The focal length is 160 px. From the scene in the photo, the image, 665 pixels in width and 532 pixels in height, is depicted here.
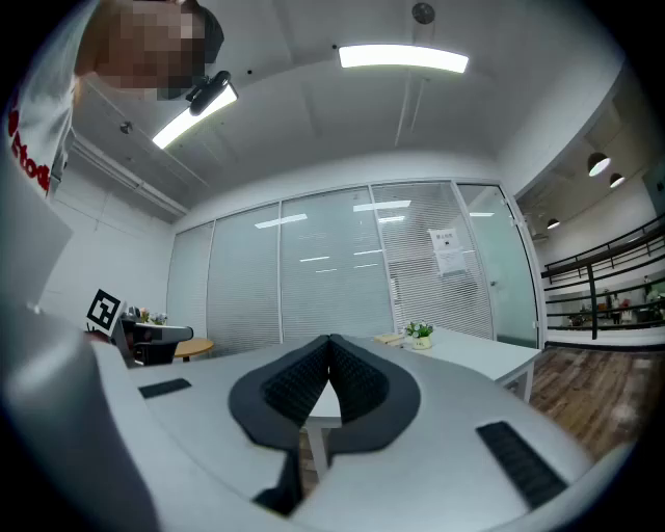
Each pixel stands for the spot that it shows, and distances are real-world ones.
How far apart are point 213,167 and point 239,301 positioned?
8.429ft

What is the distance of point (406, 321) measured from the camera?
51.28 inches

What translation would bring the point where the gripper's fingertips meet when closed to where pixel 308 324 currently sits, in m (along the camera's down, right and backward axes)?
(0.554, -0.237, -1.330)

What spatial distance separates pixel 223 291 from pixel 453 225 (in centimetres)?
274.8

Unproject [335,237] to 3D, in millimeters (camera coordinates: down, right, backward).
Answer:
(-254, 17, -1607)

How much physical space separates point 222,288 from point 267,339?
2.770 ft

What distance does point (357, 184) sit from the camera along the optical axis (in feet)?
5.595

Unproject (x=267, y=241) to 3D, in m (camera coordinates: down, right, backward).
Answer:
(-0.233, -0.758, -1.712)

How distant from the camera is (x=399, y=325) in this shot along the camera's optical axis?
4.274ft

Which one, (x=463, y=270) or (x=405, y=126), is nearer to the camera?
(x=463, y=270)

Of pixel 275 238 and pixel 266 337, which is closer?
pixel 266 337

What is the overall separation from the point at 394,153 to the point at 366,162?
0.430 m

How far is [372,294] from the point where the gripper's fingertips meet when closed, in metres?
1.386

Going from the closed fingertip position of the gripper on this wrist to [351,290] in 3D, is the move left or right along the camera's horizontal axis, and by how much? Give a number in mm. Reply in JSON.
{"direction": "right", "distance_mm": 180}

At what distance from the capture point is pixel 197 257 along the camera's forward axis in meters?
1.845

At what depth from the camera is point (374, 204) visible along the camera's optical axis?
1632 mm

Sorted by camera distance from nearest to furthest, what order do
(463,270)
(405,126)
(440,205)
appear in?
1. (463,270)
2. (440,205)
3. (405,126)

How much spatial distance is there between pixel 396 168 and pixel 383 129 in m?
0.829

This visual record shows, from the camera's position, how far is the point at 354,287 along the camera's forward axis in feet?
4.786

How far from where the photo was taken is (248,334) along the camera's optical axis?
1484 mm

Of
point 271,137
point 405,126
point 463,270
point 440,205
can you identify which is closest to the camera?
point 463,270

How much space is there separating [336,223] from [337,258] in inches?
15.00

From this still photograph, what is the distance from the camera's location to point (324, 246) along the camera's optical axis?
5.244 feet

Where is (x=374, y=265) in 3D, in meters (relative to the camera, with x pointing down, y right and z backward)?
(0.035, 0.397, -1.478)

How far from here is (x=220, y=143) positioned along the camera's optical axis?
1.896 meters

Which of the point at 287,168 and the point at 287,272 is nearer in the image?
the point at 287,272

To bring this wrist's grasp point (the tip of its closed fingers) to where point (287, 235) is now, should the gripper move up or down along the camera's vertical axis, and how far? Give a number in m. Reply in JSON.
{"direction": "up", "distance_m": 0.350}
